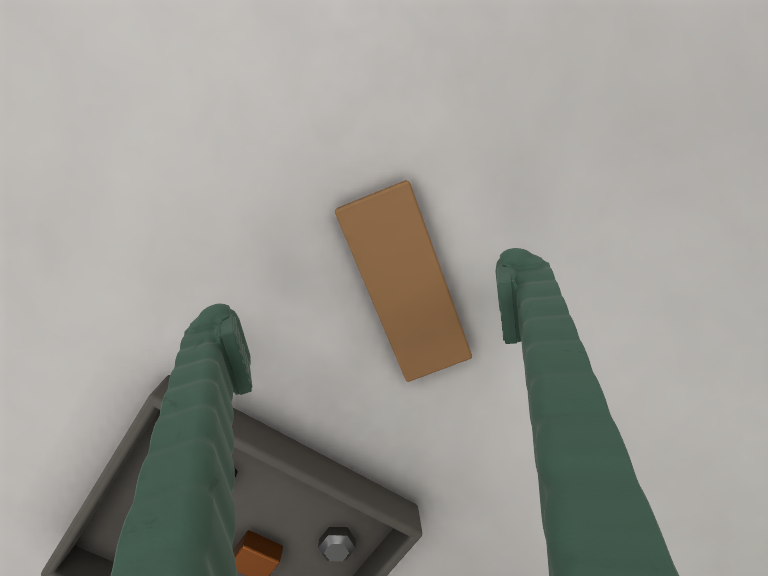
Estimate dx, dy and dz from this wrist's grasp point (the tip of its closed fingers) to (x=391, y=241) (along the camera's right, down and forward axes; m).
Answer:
(0.012, -0.042, 0.028)

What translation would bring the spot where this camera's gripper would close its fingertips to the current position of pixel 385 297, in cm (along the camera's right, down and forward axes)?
(0.8, -0.6, 3.9)

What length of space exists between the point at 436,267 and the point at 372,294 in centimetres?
4.5

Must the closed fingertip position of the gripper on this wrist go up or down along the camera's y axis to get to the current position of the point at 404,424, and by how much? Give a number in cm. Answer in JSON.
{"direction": "down", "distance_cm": 9.2}

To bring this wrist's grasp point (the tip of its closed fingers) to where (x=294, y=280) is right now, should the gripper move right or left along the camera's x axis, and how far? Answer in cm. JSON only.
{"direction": "left", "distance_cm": 5.3}

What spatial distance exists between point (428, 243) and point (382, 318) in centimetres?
5.8

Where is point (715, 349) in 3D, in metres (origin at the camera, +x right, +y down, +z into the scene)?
(0.249, 0.046, 0.311)

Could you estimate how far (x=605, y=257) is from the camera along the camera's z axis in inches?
11.22

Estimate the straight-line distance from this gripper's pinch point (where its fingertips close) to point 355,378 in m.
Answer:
0.088

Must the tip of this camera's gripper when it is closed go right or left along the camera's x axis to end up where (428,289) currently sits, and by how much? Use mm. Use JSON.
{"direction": "right", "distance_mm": 37}

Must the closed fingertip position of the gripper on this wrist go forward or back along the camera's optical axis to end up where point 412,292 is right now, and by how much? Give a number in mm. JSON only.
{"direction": "forward", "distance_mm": 39}

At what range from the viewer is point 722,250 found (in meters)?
0.288

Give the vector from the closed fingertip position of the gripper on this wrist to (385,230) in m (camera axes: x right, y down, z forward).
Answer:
(0.008, -0.048, 0.026)

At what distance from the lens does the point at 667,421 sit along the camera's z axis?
12.89 inches

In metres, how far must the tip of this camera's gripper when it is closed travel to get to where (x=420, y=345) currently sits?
0.066

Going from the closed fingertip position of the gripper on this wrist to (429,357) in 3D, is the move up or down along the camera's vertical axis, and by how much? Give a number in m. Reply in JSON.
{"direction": "down", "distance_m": 0.036}

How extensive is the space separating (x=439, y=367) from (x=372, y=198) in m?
0.125

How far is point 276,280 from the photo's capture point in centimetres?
27.7

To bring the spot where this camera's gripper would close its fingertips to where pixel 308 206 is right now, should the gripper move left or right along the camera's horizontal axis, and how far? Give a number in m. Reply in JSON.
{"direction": "left", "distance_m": 0.041}

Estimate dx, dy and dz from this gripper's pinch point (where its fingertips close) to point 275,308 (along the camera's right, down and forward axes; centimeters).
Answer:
(-6.7, 0.2, 5.0)
